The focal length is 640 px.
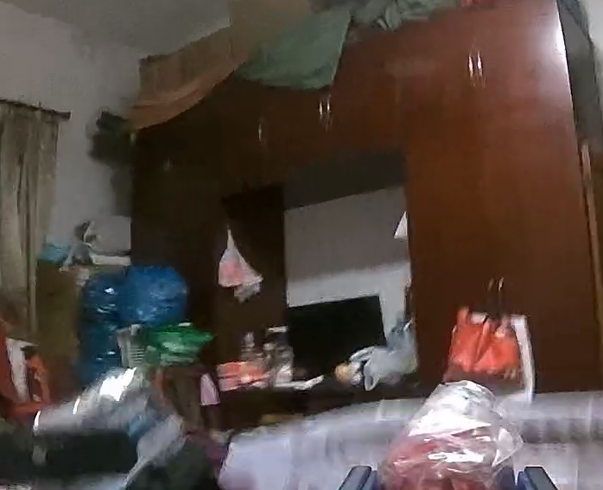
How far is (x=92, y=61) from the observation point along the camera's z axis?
4263 mm

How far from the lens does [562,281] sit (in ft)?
7.38

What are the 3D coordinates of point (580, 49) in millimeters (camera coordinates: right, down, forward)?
(1172, -891, 2551)

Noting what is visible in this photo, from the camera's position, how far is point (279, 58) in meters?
3.23

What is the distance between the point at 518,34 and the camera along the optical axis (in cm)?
245.6

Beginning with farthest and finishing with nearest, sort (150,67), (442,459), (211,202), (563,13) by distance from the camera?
1. (150,67)
2. (211,202)
3. (563,13)
4. (442,459)

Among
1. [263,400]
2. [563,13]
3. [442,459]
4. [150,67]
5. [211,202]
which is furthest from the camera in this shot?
[150,67]

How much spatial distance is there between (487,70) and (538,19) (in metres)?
0.31

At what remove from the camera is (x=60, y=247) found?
148.56 inches

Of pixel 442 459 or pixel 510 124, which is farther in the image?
pixel 510 124

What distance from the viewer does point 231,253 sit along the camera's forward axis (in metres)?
3.44

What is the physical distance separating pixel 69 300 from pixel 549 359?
8.688ft

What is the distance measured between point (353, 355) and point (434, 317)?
533mm

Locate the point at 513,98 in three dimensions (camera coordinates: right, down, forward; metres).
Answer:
(0.822, -0.605, 2.445)

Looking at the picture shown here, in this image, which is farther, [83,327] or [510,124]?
[83,327]

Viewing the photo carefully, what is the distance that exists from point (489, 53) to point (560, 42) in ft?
1.00

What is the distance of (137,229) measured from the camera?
386.2cm

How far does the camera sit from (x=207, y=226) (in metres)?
3.46

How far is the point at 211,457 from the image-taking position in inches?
48.73

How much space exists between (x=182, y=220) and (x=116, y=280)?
494mm

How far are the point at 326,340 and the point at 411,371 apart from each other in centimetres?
61.9

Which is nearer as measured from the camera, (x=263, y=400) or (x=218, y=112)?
(x=263, y=400)

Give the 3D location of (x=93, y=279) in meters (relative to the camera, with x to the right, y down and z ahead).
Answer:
(-1.185, 0.165, 3.528)
